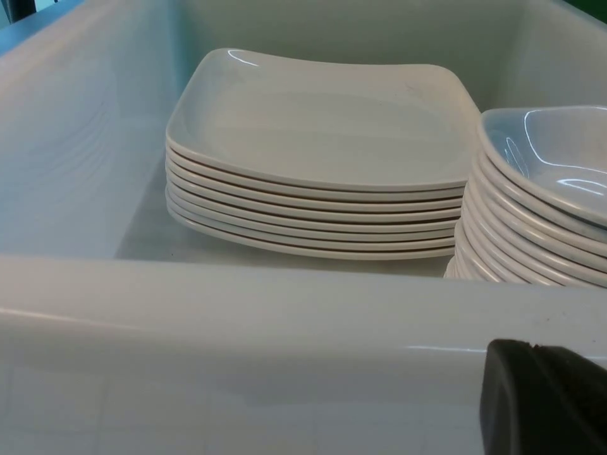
<question>How far off is the white tub near [229, 329] from whoever took this picture, in inches?</question>
<answer>5.2 inches.</answer>
<question>Say whether the spot at [56, 395] is located less than 2.6 inches from the camera that shot this. Write 1 for yes and 0 for no.</question>
<answer>0</answer>
<question>Checking: how far is the spot at [545, 246] from my camera right now, in inches?</question>
<answer>9.3 inches.</answer>
<question>How far into the scene is the spot at [190, 327], counting from the camera, in inches?</question>
<answer>5.2 inches.</answer>
<question>In terms of distance from the camera, does the spot at [270, 186] exceed the spot at [375, 290]? Write 1 for yes and 0 for no.</question>
<answer>1</answer>
